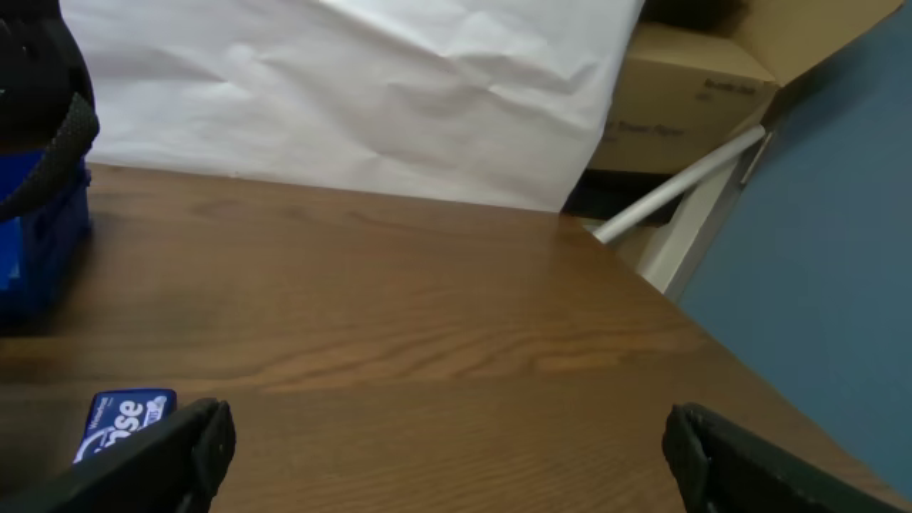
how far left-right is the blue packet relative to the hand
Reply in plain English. Measured left/right from the fingertips, the blue packet sits 17.7cm left.
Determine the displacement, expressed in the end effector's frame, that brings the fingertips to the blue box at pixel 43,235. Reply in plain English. The TCP reaches the blue box at pixel 43,235 after a tool-frame translation of 27.4cm left, 5.6cm down and 19.8cm forward.
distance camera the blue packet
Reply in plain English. The distance from the camera to the blue packet is 24.6cm.
